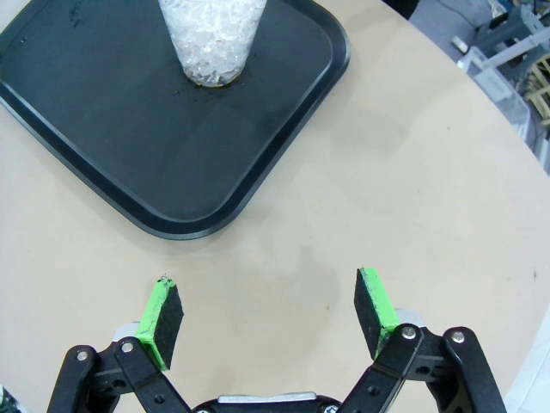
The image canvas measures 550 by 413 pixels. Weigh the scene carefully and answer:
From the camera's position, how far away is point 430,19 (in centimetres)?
140.3

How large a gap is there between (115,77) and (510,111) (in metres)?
2.08

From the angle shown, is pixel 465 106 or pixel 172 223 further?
pixel 465 106

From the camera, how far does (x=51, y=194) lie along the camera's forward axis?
8.99 inches

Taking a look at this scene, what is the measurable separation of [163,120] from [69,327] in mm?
204

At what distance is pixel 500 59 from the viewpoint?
4.188 ft

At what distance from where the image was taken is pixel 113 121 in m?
0.24

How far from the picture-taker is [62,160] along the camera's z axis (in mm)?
225

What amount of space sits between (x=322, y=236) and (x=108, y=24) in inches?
11.72

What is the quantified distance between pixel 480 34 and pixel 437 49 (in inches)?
70.16

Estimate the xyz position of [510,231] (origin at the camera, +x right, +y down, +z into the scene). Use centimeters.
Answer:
(29.3, 2.1, 30.9)

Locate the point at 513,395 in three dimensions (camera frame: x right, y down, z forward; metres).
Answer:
(0.349, 0.266, 0.300)

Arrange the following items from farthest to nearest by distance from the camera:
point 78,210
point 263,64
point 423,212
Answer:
point 423,212 > point 263,64 > point 78,210

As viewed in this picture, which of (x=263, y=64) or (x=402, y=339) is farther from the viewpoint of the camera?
(x=263, y=64)

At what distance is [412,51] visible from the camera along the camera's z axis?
11.78 inches

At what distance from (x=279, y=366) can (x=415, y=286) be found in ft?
0.49

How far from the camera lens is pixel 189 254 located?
0.811 ft

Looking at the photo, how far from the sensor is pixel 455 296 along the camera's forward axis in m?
0.29

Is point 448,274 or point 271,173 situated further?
point 448,274

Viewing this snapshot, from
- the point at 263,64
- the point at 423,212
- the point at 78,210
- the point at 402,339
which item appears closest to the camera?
the point at 402,339

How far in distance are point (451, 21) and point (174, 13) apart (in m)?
2.03

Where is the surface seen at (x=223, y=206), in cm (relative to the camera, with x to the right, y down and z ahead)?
(-4.3, -0.6, 25.2)

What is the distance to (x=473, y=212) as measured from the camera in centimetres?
29.8
